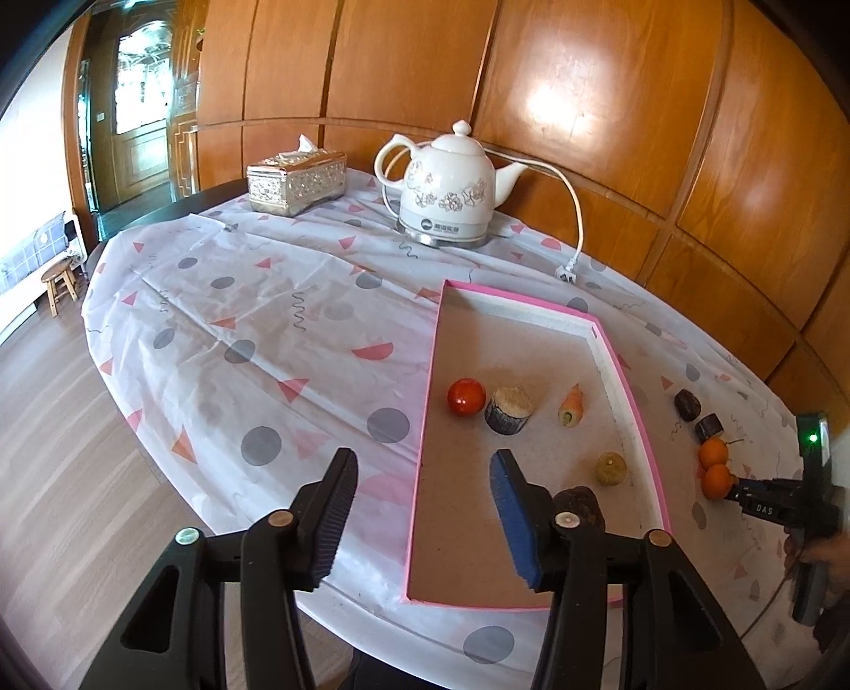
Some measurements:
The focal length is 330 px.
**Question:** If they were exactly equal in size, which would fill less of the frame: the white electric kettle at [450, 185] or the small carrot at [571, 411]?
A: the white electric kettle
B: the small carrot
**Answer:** A

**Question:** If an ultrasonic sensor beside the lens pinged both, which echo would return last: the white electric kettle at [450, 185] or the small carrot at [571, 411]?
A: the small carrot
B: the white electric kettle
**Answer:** B

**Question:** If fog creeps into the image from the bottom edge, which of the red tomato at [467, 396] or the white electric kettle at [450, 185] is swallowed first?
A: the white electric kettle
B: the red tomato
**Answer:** B

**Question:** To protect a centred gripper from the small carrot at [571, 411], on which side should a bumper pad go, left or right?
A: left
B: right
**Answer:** B

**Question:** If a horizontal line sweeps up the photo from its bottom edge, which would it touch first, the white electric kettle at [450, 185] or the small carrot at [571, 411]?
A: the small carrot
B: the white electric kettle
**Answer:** A

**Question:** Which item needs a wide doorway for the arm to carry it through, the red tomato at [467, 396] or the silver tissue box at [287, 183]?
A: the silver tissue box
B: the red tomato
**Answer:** A

